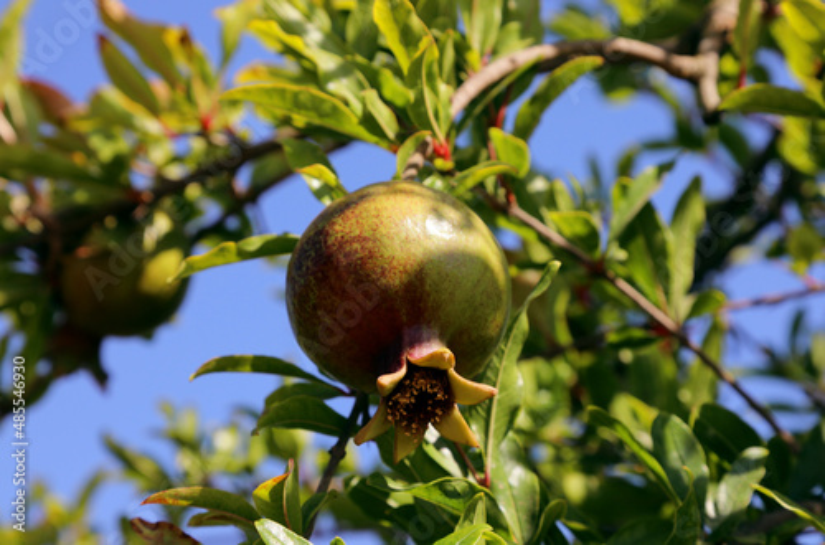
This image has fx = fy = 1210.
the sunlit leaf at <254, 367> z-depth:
39.3 cm
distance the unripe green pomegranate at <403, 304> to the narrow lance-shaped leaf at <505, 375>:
6.5 cm
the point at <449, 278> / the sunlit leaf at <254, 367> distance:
8.1 cm
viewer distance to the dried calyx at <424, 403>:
35.6 cm
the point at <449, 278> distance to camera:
35.0 cm
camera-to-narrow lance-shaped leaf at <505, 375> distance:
39.6 cm
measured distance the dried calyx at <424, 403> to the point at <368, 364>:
2.0 cm
